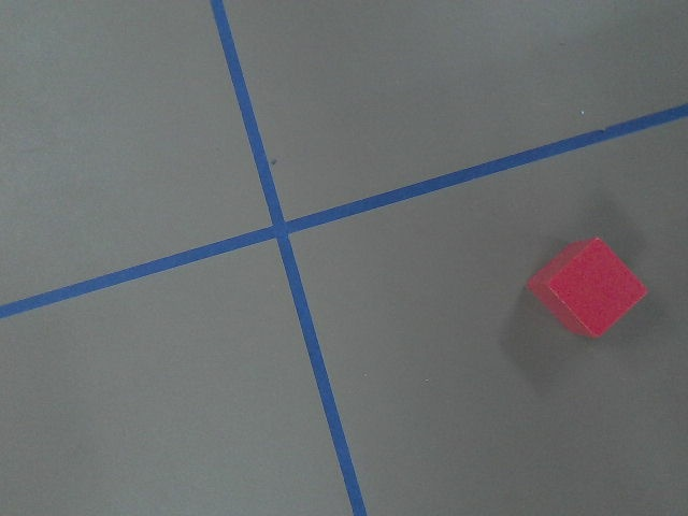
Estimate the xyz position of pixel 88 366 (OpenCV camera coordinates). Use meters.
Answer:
(-0.210, 0.087, 0.410)

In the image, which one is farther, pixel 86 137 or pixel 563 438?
pixel 86 137

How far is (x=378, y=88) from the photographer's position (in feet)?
1.339

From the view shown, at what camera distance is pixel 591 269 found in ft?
1.133

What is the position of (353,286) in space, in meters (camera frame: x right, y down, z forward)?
(0.007, 0.021, 0.401)

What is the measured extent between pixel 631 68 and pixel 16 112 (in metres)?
0.511

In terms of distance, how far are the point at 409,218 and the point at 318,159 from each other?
0.088m

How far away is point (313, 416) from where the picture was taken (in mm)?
397

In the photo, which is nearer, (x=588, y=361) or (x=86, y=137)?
(x=588, y=361)

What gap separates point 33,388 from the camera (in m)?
0.411

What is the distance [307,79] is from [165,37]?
128 mm

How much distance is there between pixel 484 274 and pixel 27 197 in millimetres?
385

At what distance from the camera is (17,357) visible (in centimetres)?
41.3

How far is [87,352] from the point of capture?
16.16 inches

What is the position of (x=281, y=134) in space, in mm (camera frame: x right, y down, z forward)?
(-52, -103, 411)

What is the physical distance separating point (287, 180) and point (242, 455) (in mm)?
225

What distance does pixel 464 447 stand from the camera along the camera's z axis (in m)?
0.390

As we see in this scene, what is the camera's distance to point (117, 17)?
1.391 ft

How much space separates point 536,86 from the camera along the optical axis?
15.78 inches

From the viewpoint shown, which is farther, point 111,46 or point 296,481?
point 111,46

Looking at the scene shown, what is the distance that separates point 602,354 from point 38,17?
1.791ft
